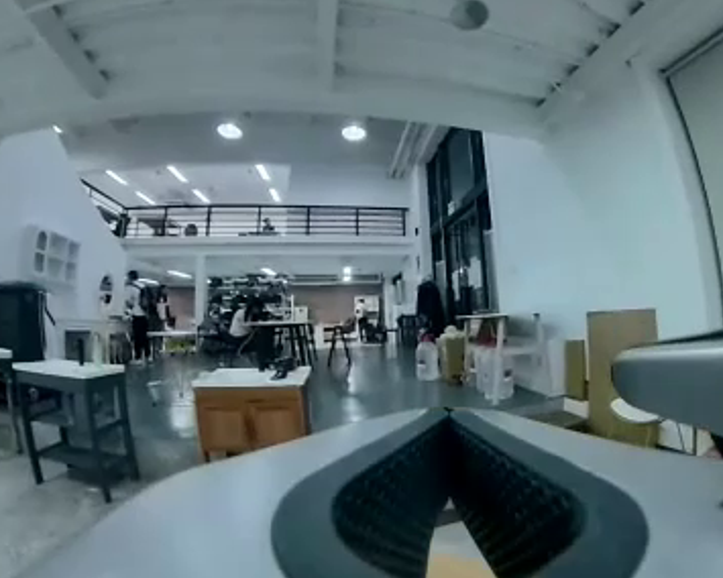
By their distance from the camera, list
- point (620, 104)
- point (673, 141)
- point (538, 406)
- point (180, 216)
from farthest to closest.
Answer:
point (180, 216) > point (538, 406) > point (620, 104) > point (673, 141)

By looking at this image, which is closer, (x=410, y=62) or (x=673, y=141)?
(x=673, y=141)

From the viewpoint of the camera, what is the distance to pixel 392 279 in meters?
5.29

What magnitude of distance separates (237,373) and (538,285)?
103.77 inches

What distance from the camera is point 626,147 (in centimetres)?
147.2

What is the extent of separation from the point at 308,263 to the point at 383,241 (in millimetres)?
1251

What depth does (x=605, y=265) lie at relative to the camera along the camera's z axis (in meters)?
1.79

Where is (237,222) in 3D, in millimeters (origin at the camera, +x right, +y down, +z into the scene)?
(-2055, -1042, 5067)

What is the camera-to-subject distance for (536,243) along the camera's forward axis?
8.711 ft

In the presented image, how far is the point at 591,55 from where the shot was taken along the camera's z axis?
150.0cm

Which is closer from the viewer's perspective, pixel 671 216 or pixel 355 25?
pixel 671 216

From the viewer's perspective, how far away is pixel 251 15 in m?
1.55

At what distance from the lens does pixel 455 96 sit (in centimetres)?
219.7

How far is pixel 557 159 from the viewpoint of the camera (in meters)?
2.24

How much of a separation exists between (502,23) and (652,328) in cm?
227.1

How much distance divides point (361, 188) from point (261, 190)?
167.1cm

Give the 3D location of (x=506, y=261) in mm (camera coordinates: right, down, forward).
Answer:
(1651, -305, 3283)

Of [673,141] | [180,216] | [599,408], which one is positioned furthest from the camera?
[180,216]

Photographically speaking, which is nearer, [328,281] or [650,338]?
[650,338]

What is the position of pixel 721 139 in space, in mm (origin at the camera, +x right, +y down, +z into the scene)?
(2031, -859, 885)

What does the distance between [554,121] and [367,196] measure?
3.31 meters

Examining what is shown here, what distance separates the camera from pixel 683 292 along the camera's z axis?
1176 millimetres

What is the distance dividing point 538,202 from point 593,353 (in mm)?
1525
